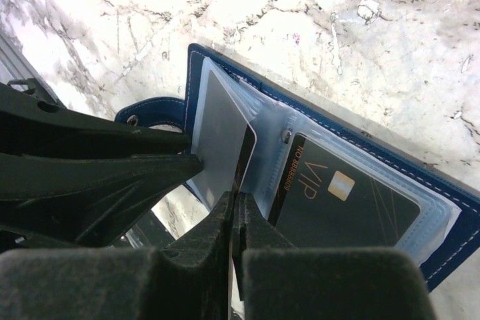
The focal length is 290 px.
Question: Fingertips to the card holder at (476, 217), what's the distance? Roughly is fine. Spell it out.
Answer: Ten centimetres

